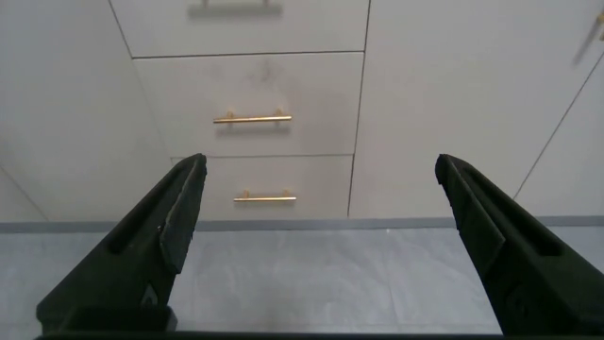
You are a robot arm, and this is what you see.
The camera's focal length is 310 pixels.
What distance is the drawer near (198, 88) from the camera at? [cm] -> 58.4cm
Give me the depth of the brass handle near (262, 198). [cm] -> 78.5cm
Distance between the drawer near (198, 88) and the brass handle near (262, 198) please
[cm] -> 31.9cm
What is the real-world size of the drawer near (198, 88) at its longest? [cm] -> 41.0cm
